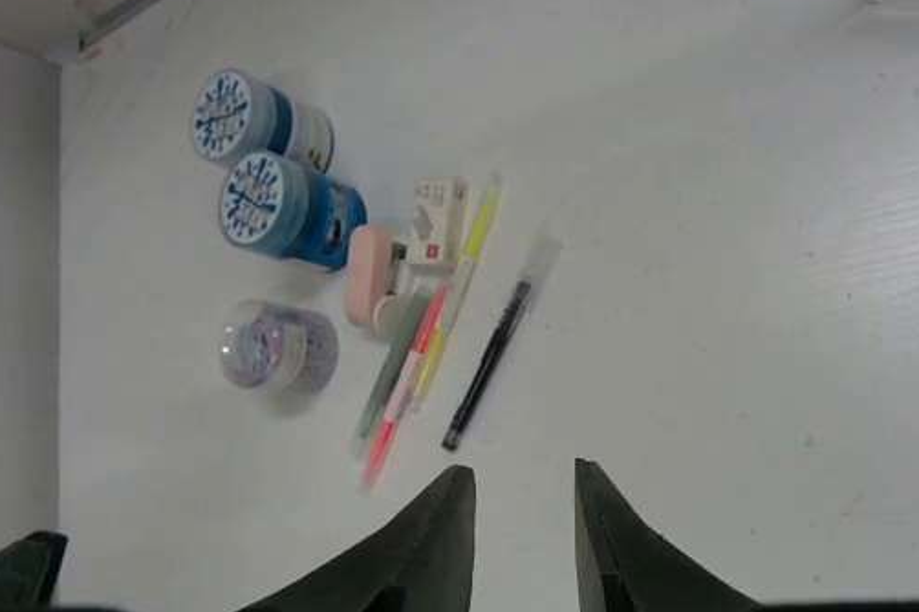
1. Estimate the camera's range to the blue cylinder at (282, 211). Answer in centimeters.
43.6 cm
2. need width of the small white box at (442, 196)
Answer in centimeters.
3.2 cm
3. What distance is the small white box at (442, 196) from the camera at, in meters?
0.445 m
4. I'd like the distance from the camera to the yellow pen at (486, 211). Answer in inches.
17.4 in
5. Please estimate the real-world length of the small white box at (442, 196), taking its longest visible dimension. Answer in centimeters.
5.6 cm
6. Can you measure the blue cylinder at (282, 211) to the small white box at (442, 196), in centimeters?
9.6 cm
